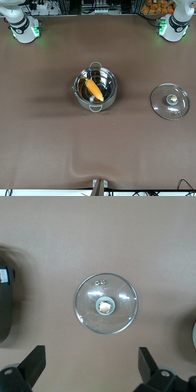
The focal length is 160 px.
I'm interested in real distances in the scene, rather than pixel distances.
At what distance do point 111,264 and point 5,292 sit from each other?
0.380 metres

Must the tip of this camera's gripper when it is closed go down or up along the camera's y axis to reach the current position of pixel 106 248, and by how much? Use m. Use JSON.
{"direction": "up", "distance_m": 0.233}

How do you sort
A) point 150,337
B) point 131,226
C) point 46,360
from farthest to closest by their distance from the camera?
point 46,360, point 150,337, point 131,226

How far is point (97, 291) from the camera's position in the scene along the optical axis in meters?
0.607

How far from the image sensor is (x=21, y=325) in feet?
2.120

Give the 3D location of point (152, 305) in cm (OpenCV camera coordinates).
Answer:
(21.0, 4.5, 60.3)

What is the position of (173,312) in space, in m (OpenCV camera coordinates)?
(0.291, 0.072, 0.602)

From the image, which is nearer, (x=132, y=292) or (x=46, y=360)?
(x=132, y=292)

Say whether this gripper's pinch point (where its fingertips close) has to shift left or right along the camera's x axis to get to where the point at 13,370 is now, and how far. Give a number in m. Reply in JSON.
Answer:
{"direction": "left", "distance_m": 0.051}

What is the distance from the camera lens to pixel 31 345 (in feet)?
2.152

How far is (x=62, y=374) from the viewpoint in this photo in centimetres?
66.7

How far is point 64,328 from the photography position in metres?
0.638

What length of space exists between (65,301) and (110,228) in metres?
0.320

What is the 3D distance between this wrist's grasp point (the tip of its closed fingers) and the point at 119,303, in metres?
0.455

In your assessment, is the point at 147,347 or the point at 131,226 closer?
the point at 131,226

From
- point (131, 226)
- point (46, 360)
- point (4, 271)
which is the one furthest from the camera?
point (46, 360)

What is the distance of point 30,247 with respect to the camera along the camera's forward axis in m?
0.601

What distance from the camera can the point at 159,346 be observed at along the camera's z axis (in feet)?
2.045

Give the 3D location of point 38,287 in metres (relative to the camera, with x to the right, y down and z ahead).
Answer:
(-0.232, -0.026, 0.621)

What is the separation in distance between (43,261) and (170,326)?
0.552 m

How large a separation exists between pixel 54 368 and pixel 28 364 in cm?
62.2

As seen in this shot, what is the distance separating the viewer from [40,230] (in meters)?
0.590

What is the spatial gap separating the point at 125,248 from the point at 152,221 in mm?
134

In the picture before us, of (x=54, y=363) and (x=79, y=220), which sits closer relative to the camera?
(x=79, y=220)

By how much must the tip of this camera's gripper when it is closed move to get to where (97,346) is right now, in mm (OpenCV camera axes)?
(5, 151, 476)

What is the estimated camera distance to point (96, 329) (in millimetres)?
628

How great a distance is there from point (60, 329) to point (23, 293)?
20.3cm
